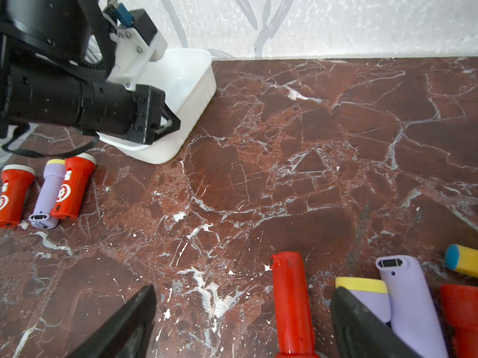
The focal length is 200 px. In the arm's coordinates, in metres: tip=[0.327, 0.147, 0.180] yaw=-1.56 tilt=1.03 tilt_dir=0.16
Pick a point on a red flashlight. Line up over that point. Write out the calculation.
Red flashlight: at (292, 304)
Going straight down, the gripper lands at: (275, 305)
Error right in the picture ~ 0.018 m
Error up in the picture ~ 0.001 m
Picture right, in the arm's axes = (cos(yaw), sin(yaw)) = (cos(-1.56), sin(-1.56)) = (0.011, -1.000)
Picture up, in the arm's axes = (-sin(yaw), cos(yaw)) = (1.000, 0.011)
Move = error right * picture right + error up * picture up = 0.018 * (0.011, -1.000) + 0.001 * (1.000, 0.011) = (0.001, -0.018) m
Goal = tip + move = (0.327, 0.147) + (0.001, -0.018) = (0.328, 0.129) m
Distance to move = sqrt(0.001**2 + (-0.018)**2) = 0.018 m
Lined up already (within 0.02 m)? 0.018 < 0.02, so yes
